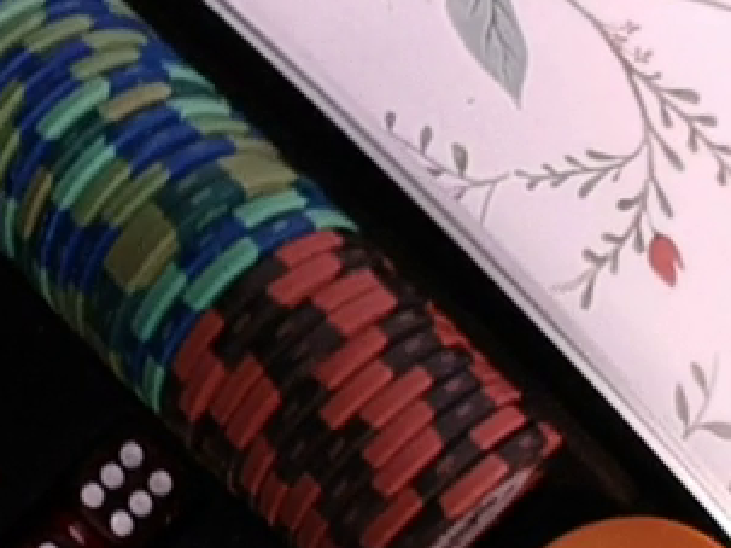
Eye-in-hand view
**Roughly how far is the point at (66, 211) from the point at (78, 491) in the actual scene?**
~0.042 meters.

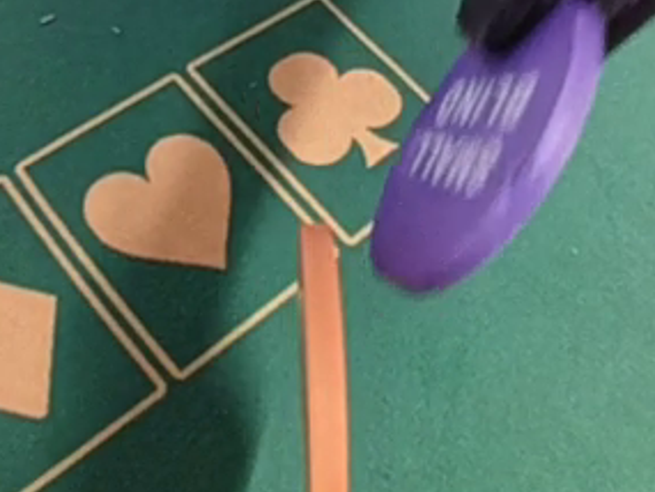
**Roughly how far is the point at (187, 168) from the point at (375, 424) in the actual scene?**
~0.064 meters.

